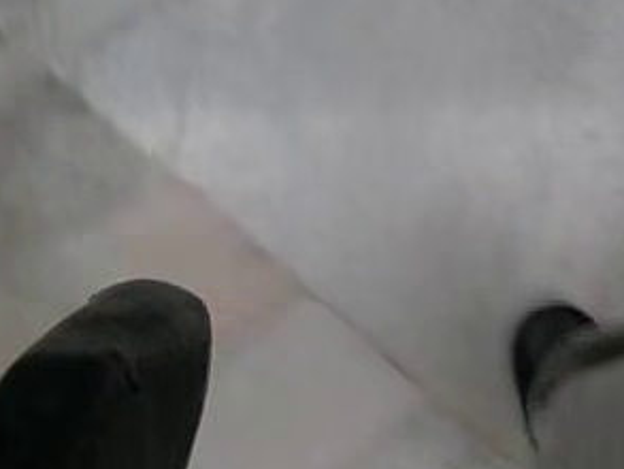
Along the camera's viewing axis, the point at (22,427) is 2.7 inches out.
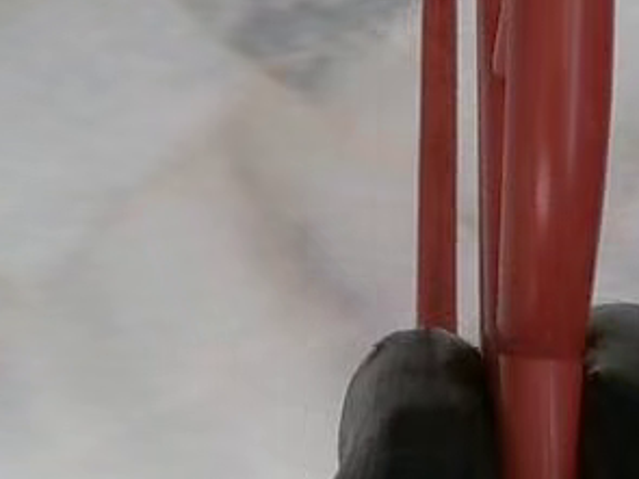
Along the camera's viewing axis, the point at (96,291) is 25.6 inches out.
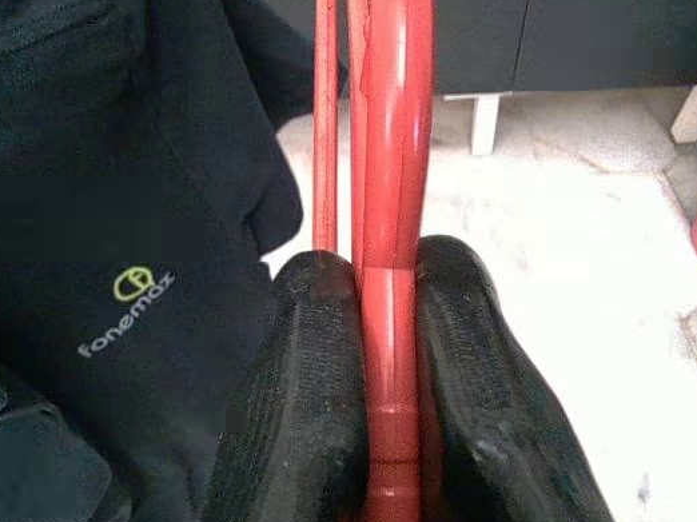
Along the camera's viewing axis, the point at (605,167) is 40.7 inches out.
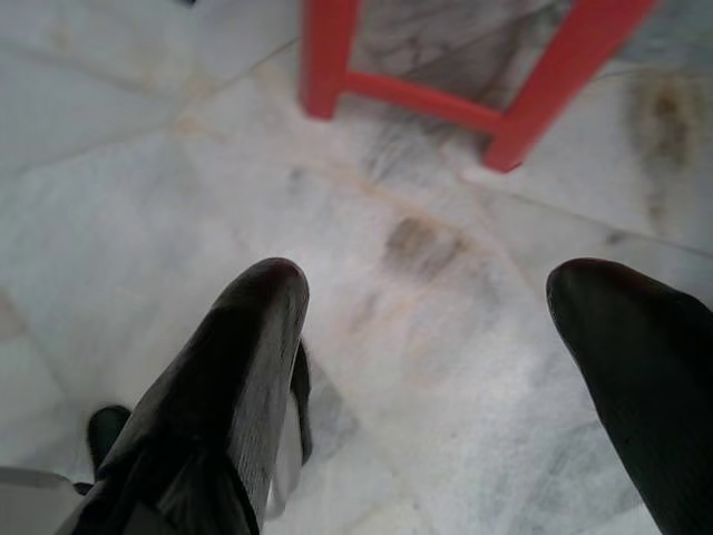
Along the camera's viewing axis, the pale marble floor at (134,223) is 25.2 inches out.
